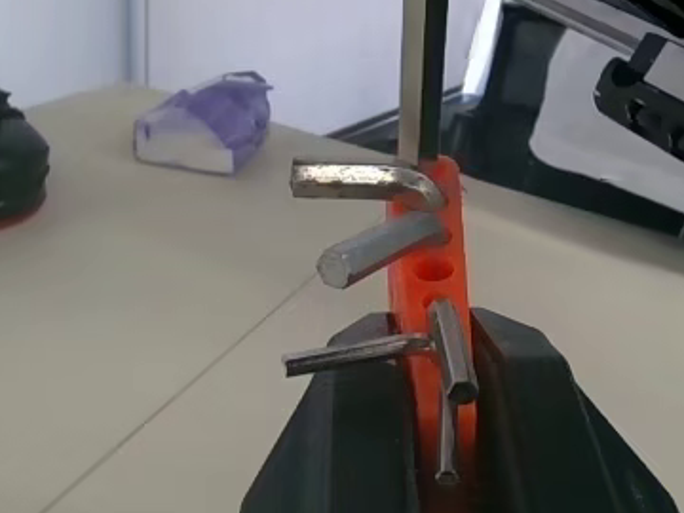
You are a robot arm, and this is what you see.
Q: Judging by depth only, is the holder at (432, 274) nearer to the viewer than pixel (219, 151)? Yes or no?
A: Yes
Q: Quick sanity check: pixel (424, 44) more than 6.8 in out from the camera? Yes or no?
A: No
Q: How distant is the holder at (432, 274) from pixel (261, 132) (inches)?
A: 28.6 in
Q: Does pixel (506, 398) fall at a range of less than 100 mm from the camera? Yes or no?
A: Yes
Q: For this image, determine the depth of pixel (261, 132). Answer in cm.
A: 79.4 cm
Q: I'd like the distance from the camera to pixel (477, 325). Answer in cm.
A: 8.6 cm
